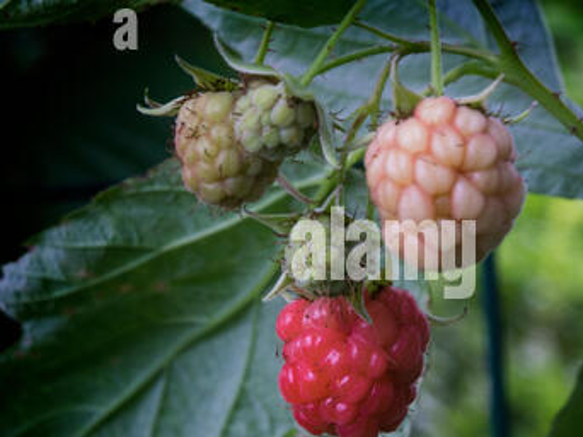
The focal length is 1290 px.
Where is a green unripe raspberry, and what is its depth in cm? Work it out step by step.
Pixel: (219, 152)
Opposite edges: (191, 98), (244, 202)
Size in the image = √((244 - 191)² + (202 - 98)²) = 117 px
Physical size ≈ 1.4 cm
Distance from the camera = focal length × physical size / size in the image = 1290 × 1.4 / 117 = 15.4 cm
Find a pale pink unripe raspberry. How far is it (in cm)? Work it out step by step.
Pixel: (445, 176)
Opposite edges: (375, 137), (517, 214)
Size in the image = √((517 - 375)² + (214 - 137)²) = 162 px
Physical size ≈ 1.8 cm
Distance from the camera = focal length × physical size / size in the image = 1290 × 1.8 / 162 = 14.3 cm
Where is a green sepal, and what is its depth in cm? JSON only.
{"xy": [326, 137], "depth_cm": 15.9}
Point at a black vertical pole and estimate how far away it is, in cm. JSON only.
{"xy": [496, 384], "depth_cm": 24.0}
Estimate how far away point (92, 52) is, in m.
0.279
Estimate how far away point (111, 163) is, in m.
0.288
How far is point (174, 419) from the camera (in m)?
0.222
